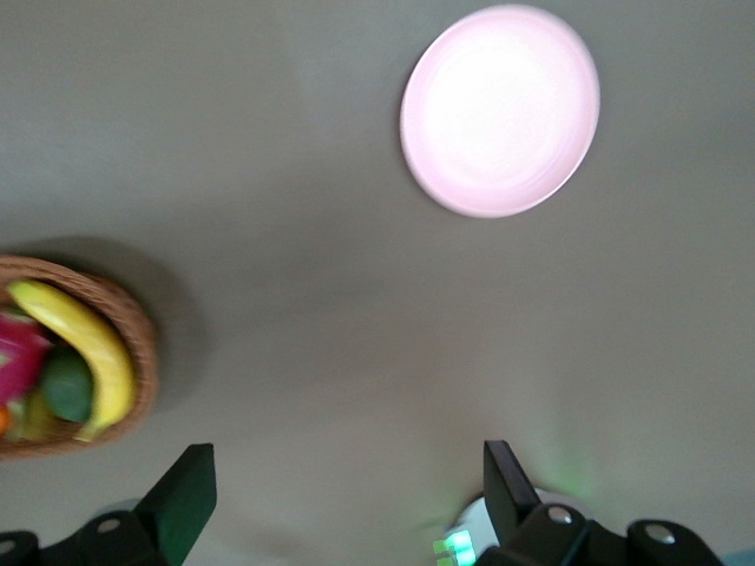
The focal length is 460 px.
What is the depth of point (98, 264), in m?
0.529
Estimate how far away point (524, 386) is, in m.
0.608
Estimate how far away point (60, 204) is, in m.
0.502
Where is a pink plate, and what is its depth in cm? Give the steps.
Position in the image: (501, 109)
Opposite edges: (422, 188), (576, 34)
Apparent size = sqrt((576 - 422)**2 + (188 - 34)**2) = 218 px
Real size ~ 20.7 cm
Distance from the camera = focal length * real size / apparent size = 460 * 20.7 / 218 = 43.7 cm
